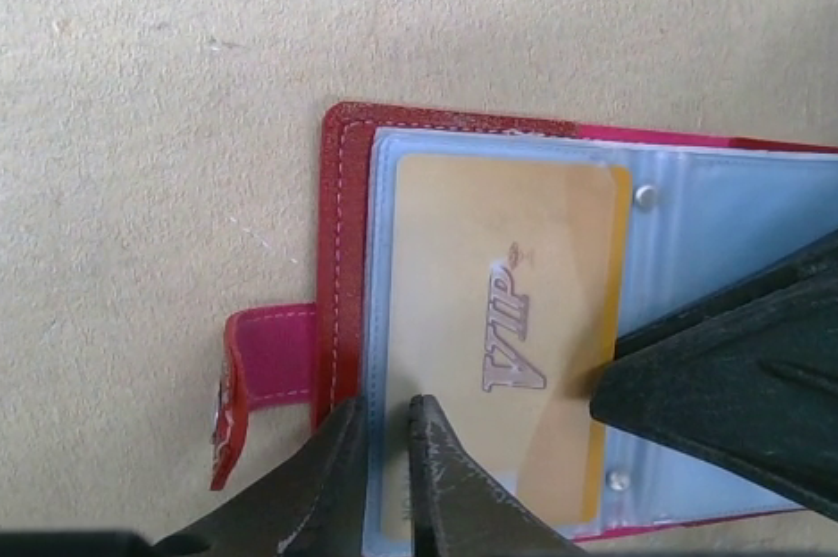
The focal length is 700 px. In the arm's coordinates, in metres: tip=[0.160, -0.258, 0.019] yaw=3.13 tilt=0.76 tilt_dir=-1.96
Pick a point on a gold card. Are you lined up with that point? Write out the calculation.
Gold card: at (508, 309)
Going straight down, the gripper lands at: (385, 409)
Error right in the picture ≈ 0.027 m
Error up in the picture ≈ 0.021 m
Picture right, in the arm's axes = (cos(yaw), sin(yaw)) = (cos(3.13), sin(3.13)) = (-1.000, 0.012)
Picture up, in the arm's axes = (-sin(yaw), cos(yaw)) = (-0.012, -1.000)
Move = error right × picture right + error up × picture up = 0.027 × (-1.000, 0.012) + 0.021 × (-0.012, -1.000) = (-0.027, -0.021) m
Goal = tip + move = (0.160, -0.258) + (-0.027, -0.021) = (0.133, -0.279) m
Length of the move = √((-0.027)² + (-0.021)²) = 0.034 m
Lined up (within 0.02 m)? 0.034 ≥ 0.02, so no
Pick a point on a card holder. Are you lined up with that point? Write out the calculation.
Card holder: at (742, 209)
Going straight down, the gripper lands at: (385, 409)
Error right in the picture ≈ 0.091 m
Error up in the picture ≈ 0.044 m
Picture right, in the arm's axes = (cos(yaw), sin(yaw)) = (cos(3.13), sin(3.13)) = (-1.000, 0.012)
Picture up, in the arm's axes = (-sin(yaw), cos(yaw)) = (-0.012, -1.000)
Move = error right × picture right + error up × picture up = 0.091 × (-1.000, 0.012) + 0.044 × (-0.012, -1.000) = (-0.092, -0.043) m
Goal = tip + move = (0.160, -0.258) + (-0.092, -0.043) = (0.068, -0.301) m
Length of the move = √((-0.092)² + (-0.043)²) = 0.102 m
Lined up (within 0.02 m)? 0.102 ≥ 0.02, so no
